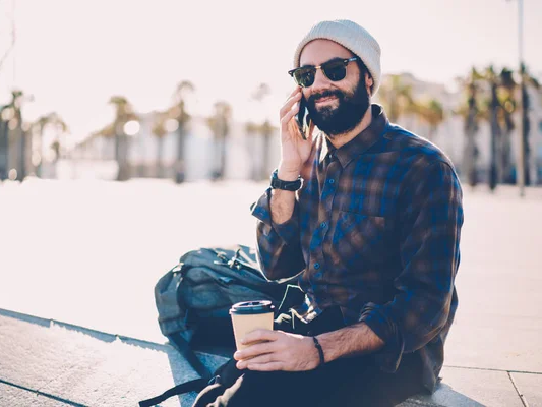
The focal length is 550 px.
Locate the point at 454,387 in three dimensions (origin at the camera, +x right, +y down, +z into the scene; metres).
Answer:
(1.04, 1.05, 3.18)

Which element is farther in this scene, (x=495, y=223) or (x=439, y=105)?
(x=439, y=105)

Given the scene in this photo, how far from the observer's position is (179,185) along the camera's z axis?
50.5 metres

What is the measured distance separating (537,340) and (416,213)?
2.72 meters

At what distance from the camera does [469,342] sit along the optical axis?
13.6 ft

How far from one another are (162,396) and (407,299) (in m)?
1.22

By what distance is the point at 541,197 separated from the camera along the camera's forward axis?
3122cm

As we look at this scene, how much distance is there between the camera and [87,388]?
306 centimetres

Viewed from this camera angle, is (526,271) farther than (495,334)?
Yes

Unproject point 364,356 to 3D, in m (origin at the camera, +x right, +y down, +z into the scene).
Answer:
(0.35, 0.57, 2.08)

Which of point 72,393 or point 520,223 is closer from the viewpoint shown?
point 72,393

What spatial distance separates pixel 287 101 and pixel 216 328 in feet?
5.76

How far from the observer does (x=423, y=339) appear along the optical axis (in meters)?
2.04

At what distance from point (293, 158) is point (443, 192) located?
2.28 feet

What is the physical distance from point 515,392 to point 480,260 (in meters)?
5.64

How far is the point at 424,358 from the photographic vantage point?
2.28 metres

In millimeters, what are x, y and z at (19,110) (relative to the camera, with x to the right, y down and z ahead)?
(-24130, -8940, 52804)

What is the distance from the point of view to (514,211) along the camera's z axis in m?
20.5

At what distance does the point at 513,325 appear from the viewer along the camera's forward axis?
4665mm

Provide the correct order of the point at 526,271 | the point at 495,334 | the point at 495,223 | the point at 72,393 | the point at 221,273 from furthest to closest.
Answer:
the point at 495,223, the point at 526,271, the point at 495,334, the point at 221,273, the point at 72,393

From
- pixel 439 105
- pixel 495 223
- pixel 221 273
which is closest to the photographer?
pixel 221 273

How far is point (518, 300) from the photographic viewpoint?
570 cm

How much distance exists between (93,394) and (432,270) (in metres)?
1.99
